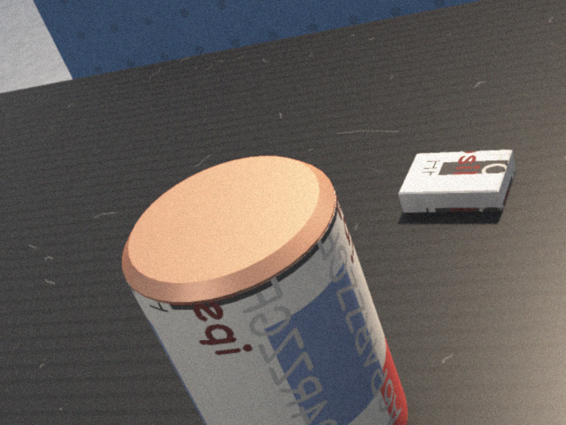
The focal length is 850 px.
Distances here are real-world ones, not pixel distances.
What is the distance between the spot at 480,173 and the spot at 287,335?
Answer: 0.19 m.
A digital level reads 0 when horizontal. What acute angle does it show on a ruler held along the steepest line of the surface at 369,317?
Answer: 90 degrees.
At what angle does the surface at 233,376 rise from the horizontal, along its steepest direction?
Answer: 90 degrees.
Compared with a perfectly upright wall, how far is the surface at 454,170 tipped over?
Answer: 90 degrees.
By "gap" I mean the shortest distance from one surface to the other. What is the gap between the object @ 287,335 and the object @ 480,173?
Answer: 0.10 m.
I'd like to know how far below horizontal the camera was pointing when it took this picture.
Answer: 33 degrees.
